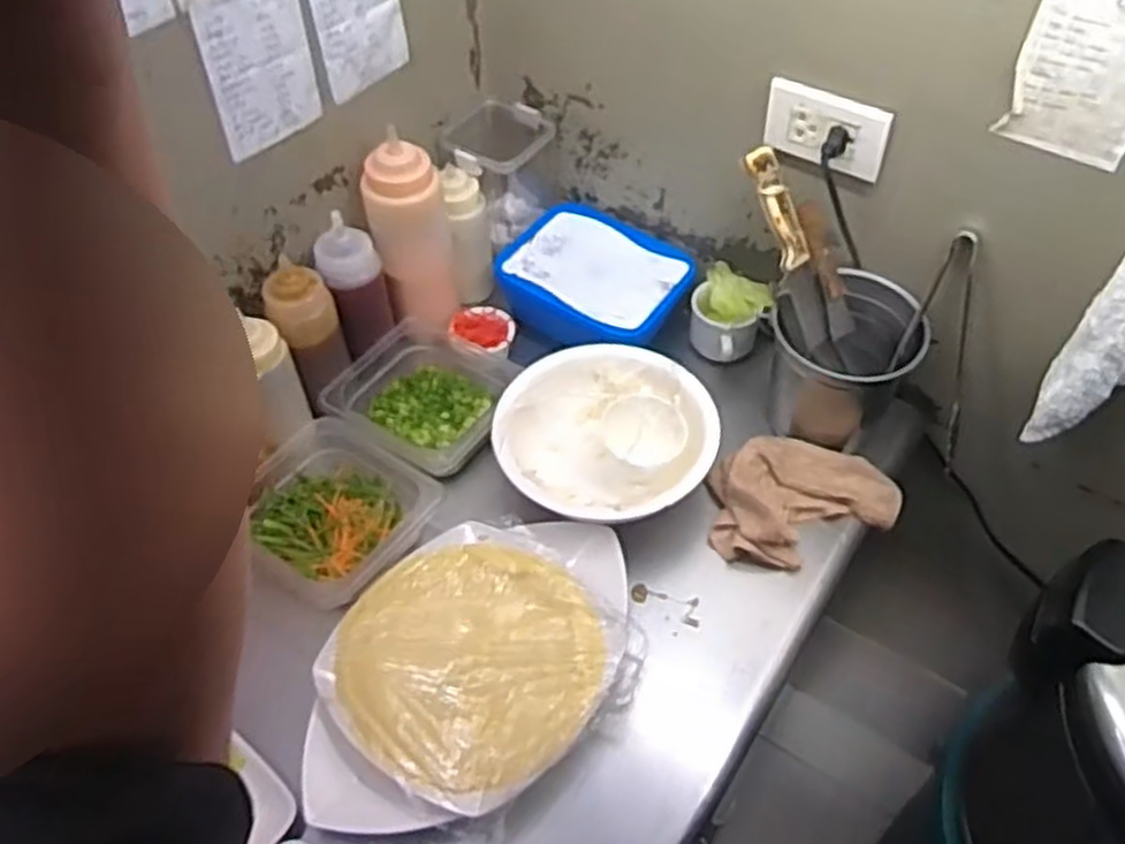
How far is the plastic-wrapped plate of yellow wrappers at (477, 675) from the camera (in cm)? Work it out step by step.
Opposite edges: (311, 668), (637, 668)
Real size ≈ 28.5 cm
Size in pixels = 637 - 311 = 326 px
Focal length ≈ 880 px
Depth = focal length · real size / size in pixels = 880 · 28.5 / 326 = 76.9 cm
